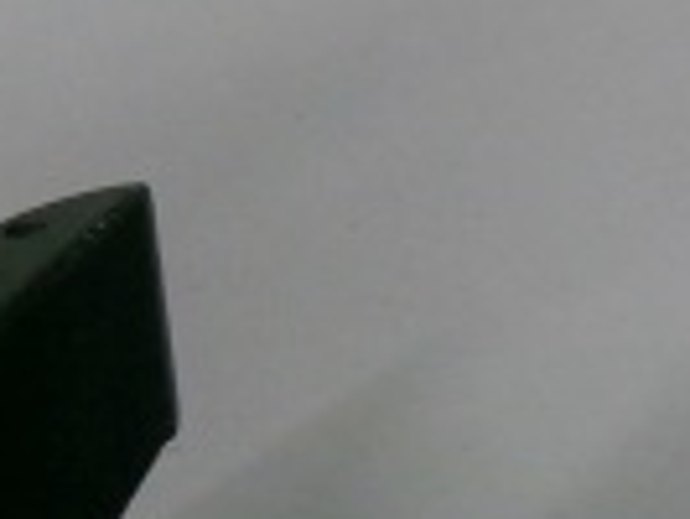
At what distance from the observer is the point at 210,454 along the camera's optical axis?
129 millimetres

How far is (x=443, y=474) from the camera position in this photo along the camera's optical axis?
125 millimetres

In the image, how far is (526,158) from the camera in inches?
5.64

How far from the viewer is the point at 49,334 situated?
7.9 centimetres

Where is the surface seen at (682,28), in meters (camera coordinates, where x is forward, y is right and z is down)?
(0.151, 0.047, -0.032)

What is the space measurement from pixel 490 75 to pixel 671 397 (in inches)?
1.99

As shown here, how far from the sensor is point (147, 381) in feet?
0.30

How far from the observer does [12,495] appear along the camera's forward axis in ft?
0.24

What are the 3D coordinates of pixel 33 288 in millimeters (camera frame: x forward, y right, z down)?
(77, -19, 2)

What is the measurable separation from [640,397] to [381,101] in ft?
0.17

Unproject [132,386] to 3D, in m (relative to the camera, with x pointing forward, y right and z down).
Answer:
(0.090, -0.015, 0.009)

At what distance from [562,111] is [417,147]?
0.065 feet

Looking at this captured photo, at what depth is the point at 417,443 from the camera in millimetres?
127

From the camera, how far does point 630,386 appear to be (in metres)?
0.13

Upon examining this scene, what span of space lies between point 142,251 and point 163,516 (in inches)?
1.77

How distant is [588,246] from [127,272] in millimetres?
66

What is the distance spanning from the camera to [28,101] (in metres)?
0.15

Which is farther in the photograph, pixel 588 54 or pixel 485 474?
pixel 588 54

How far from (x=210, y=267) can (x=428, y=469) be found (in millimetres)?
36
